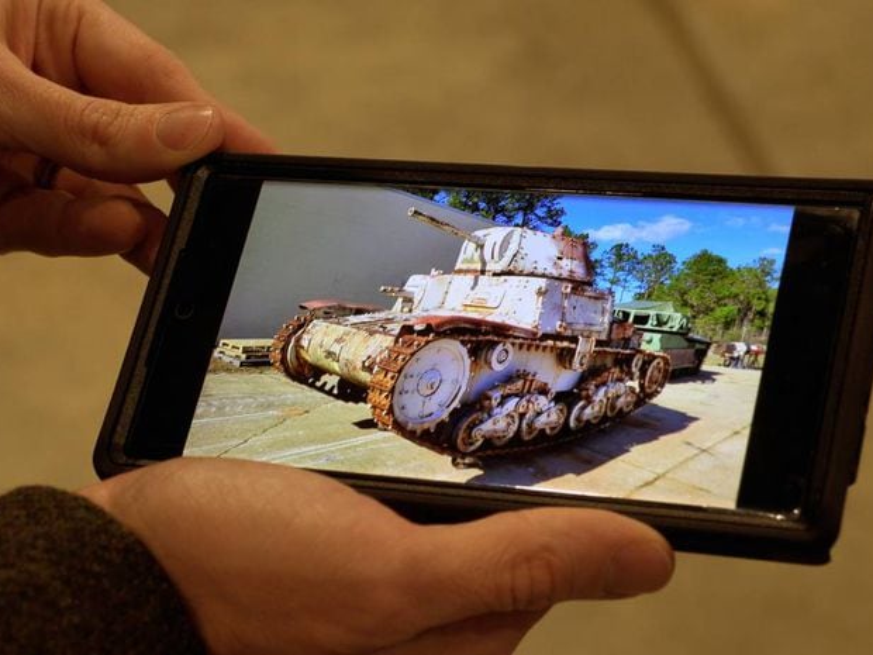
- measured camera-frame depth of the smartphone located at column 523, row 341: 25 centimeters
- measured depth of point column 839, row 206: 23 centimeters
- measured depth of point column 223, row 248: 26 centimeters
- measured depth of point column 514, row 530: 21 centimeters
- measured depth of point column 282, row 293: 26 centimeters
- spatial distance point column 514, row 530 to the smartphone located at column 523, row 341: 5 centimeters
